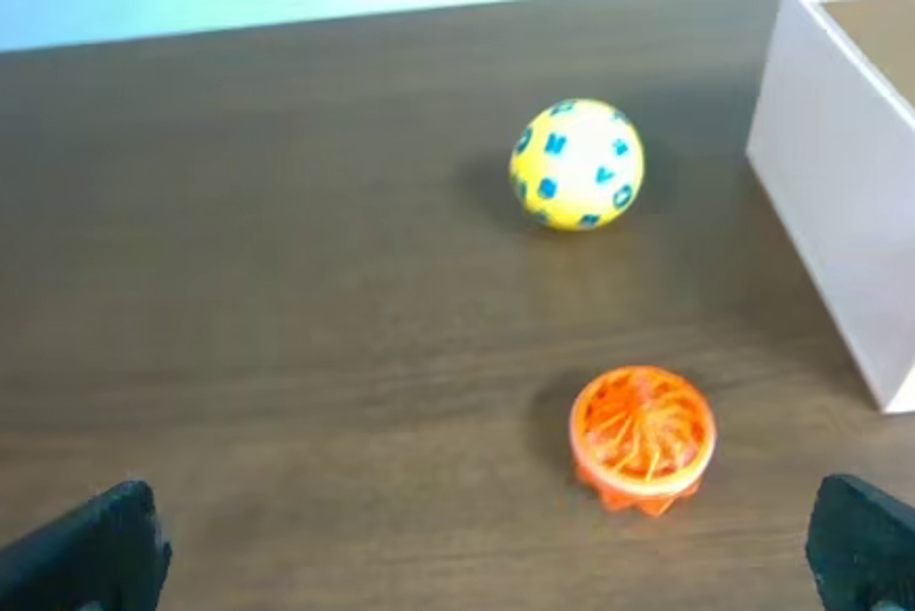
**Suppose someone nudged the orange ridged disc closer to the gripper. In the camera's view, would it shift right or left?
1) left
2) right**
1) left

**If this image were rotated 180 degrees, which side of the orange ridged disc would the gripper be on, left or right?
1) right
2) left**
1) right

